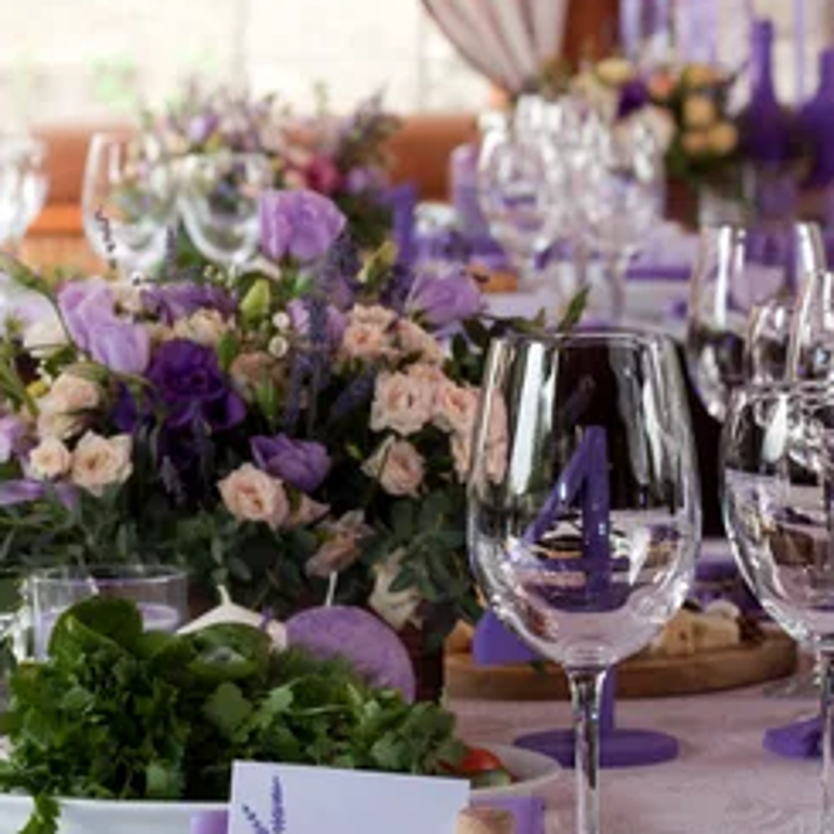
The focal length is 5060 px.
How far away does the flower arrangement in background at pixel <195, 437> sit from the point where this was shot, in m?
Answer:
2.64 meters.
